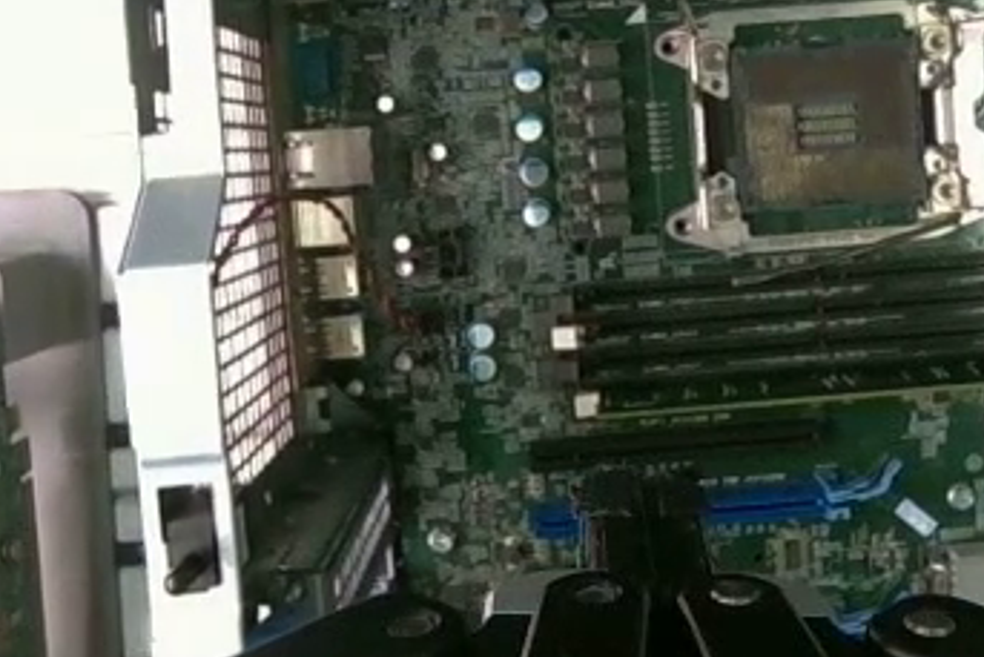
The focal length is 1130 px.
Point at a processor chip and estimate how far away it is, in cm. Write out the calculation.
Location: (830, 119)
Endpoints: (739, 129), (920, 121)
Size in the image = √((920 - 739)² + (129 - 121)²) = 181 px
Real size ≈ 5.7 cm
Depth = focal length × real size / size in the image = 1130 × 5.7 / 181 = 35.6 cm
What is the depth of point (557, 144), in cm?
35.1
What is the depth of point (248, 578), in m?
0.242
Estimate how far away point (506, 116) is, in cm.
35.1
